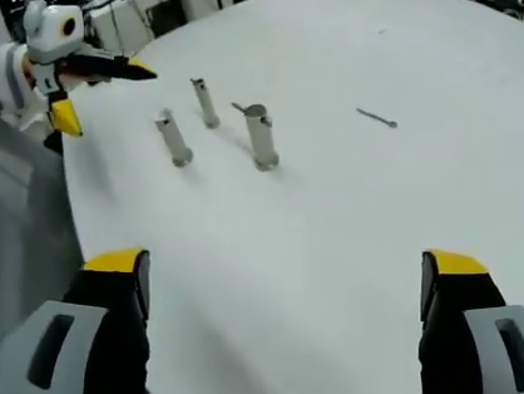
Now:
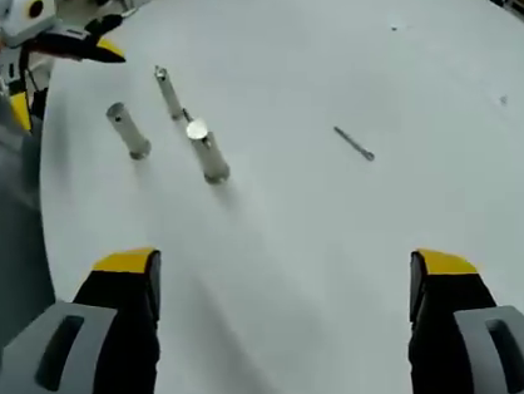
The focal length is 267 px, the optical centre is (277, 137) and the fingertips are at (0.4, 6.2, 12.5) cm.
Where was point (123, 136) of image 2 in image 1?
[167, 142]
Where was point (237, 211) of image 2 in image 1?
[293, 187]
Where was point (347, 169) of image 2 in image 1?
[376, 137]
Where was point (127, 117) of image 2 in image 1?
[173, 121]
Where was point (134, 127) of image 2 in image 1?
[178, 132]
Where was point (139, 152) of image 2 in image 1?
[182, 159]
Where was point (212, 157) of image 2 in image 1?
[266, 141]
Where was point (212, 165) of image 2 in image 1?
[265, 148]
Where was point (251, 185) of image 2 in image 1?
[299, 164]
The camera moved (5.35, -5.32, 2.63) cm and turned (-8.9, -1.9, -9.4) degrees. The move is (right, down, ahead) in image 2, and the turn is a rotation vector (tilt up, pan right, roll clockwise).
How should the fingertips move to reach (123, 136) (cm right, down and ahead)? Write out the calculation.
In image 1: (167, 142)
Lens distortion: too large to triangulate
Estimated depth ≈ 23.1 cm
Right of the camera ≈ -15.1 cm
Down from the camera ≈ -0.1 cm
From the fingertips = (right, down, depth) - fingertips = (-15.1, -0.1, 23.1) - (0.4, 6.2, 12.5) = (-15.5, -6.3, 10.6) cm
Between the fingers? no
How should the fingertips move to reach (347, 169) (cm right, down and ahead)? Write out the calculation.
In image 1: (376, 137)
Lens distortion: small
Without the rotation = (376, 137) rotated by (8.9, 1.9, 9.4) degrees = (389, 112)
Shift in y = 112 - 169 = -57 px
Pixels from centre = 112 - 137 = -25 px
Depth = (focal length * move down - pixels from centre * move ahead) / shift = (267 * (-5.32) - (-25) * 2.63) / (-57) = (-1420.44 - (-65.75)) / (-57) = -1354.69 / (-57) = 23.8 cm
Right of the camera ≈ 6.4 cm
Down from the camera ≈ 3.0 cm
From the fingertips = (right, down, depth) - fingertips = (6.4, 3.0, 23.8) - (0.4, 6.2, 12.5) = (6.0, -3.2, 11.3) cm
Between the fingers? no
